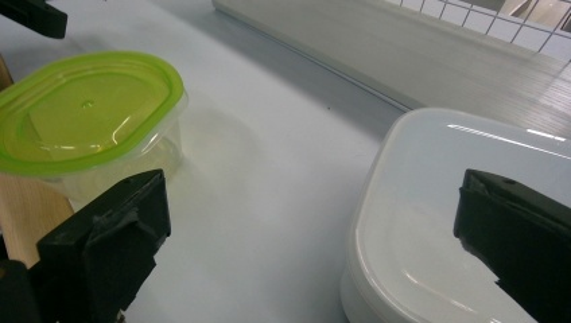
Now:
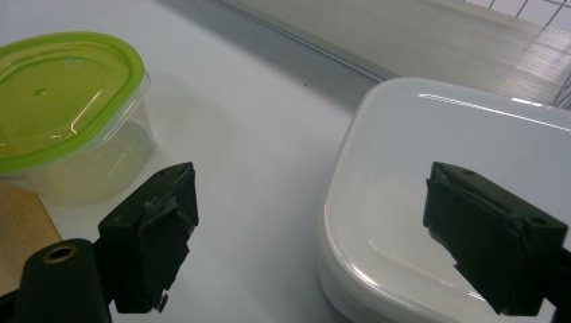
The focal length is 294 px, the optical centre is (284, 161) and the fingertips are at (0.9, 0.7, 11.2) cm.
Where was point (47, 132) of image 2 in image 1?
[87, 141]
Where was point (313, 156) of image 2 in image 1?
[335, 179]
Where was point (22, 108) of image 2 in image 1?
[68, 117]
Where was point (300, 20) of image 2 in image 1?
[327, 47]
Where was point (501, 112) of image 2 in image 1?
[528, 145]
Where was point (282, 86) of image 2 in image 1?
[306, 109]
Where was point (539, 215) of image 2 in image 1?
out of view
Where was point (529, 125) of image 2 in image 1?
[555, 159]
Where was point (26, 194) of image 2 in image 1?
[56, 197]
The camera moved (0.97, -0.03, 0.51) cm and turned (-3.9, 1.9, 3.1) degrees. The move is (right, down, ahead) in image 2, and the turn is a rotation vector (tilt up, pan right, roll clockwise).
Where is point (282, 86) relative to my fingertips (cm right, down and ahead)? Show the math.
Match in image 1: (306, 109)
Lens distortion: small
With the camera's turn undone = (306, 109) rotated by (3.9, -1.9, -3.1) degrees = (293, 87)
Shift in x = 293 - 282 = 11 px
Pixels from centre = 293 - 284 = 9 px
Depth = (focal length * move right - pixels from centre * move ahead) / shift = (294 * 0.97 - 9 * 0.51) / 11 = (285.18 - 4.59) / 11 = 280.59 / 11 = 25.5 cm
Right of the camera = (x - centre x) * depth / focal length = (282 - 284) * 25.5 / 294 = -0.2 cm
Down from the camera = (y - centre y) * depth / focal length = (86 - 161) * 25.5 / 294 = -6.5 cm
From the fingertips = (right, down, depth) - fingertips = (-0.2, -6.5, 25.5) - (0.9, 0.7, 11.2) = (-1.1, -7.2, 14.3) cm
Is that point where the fingertips would close? no
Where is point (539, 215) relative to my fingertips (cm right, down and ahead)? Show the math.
Match in image 1: out of view, so can't triangulate
Depth by eye: about 6.4 cm
Right of the camera = (x - centre x) * depth / focal length = (539 - 284) * 6.4 / 294 = 5.6 cm
Down from the camera = (y - centre y) * depth / focal length = (215 - 161) * 6.4 / 294 = 1.2 cm
From the fingertips = (right, down, depth) - fingertips = (5.6, 1.2, 6.4) - (0.9, 0.7, 11.2) = (4.7, 0.5, -4.8) cm
Is that point where the fingertips would close? maybe
